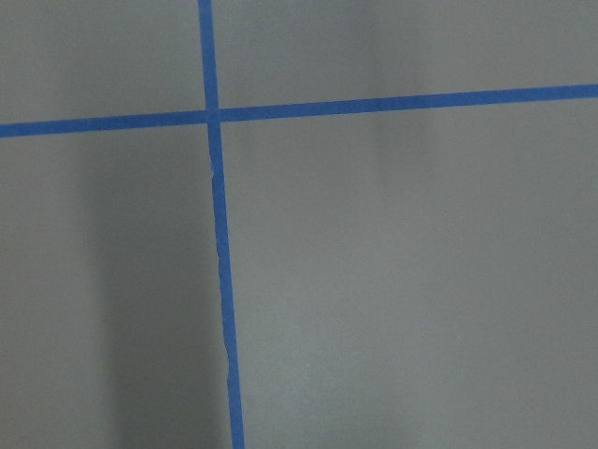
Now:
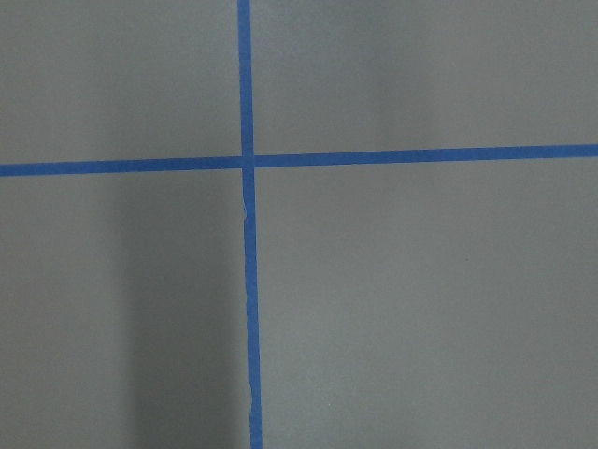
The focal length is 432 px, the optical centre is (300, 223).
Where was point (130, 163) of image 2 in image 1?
[88, 121]
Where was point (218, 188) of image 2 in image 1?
[182, 145]
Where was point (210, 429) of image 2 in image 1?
[187, 395]
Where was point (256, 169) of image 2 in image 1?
[222, 124]
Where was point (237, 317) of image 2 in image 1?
[210, 280]
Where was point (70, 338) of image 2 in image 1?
[37, 307]
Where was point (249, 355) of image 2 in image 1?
[224, 319]
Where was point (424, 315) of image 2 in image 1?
[403, 271]
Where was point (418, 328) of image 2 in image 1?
[396, 284]
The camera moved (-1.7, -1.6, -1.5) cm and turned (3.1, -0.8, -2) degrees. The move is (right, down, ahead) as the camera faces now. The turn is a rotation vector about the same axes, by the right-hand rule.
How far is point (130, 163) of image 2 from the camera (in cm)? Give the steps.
In image 1: (88, 121)
Lens distortion: small
Corrected for the turn = (88, 121) rotated by (-3.1, 0.8, 2) degrees = (101, 139)
Parallax in x = 101 - 130 = -29 px
Pixels from centre = 101 - 300 = -199 px
Depth = (focal length * move right - pixels from centre * move ahead) / parallax = (432 * (-1.7) - (-199) * (-1.5)) / (-29) = (-734.4 - 298.5) / (-29) = -1032.9 / (-29) = 35.6 cm
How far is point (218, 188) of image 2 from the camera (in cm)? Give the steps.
In image 1: (182, 145)
Lens distortion: small
Corrected for the turn = (182, 145) rotated by (-3.1, 0.8, 2) degrees = (192, 165)
Parallax in x = 192 - 218 = -26 px
Pixels from centre = 192 - 300 = -108 px
Depth = (focal length * move right - pixels from centre * move ahead) / parallax = (432 * (-1.7) - (-108) * (-1.5)) / (-26) = (-734.4 - 162) / (-26) = -896.4 / (-26) = 34.5 cm
